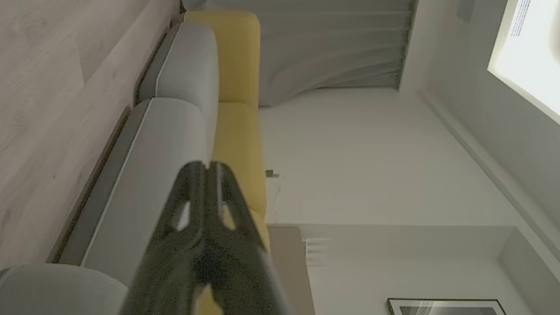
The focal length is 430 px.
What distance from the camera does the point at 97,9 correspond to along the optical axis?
1419mm

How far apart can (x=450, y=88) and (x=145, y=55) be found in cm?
287.0

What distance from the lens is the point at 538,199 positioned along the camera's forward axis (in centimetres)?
306.6

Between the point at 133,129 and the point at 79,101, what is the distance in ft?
1.118

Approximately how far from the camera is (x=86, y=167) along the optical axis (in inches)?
53.59

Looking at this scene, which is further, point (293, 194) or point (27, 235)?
point (293, 194)

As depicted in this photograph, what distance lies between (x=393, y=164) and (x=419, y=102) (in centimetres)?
120.7

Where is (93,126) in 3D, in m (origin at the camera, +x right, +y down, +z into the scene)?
(-0.659, -0.108, 1.423)

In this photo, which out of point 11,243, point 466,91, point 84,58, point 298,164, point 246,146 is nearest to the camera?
point 11,243

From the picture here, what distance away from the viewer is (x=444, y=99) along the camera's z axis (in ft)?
13.494

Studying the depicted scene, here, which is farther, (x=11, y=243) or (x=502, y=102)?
(x=502, y=102)

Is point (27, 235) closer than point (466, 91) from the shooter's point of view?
Yes

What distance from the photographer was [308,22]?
12.370 feet

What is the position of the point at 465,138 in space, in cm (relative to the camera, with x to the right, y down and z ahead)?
(143.8, -15.9, 357.5)

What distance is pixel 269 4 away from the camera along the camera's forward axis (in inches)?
144.19

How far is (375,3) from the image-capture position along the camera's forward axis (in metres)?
3.837

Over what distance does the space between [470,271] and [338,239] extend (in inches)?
34.65

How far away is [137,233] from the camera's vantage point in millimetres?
1140

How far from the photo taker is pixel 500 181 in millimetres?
3182

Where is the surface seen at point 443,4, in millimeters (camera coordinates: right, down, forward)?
(1456, -1383, 3949)

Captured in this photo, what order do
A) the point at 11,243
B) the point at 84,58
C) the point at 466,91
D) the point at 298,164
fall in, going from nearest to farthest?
the point at 11,243 < the point at 84,58 < the point at 298,164 < the point at 466,91

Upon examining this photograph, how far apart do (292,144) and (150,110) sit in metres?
1.745

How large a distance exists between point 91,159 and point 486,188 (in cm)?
269.9
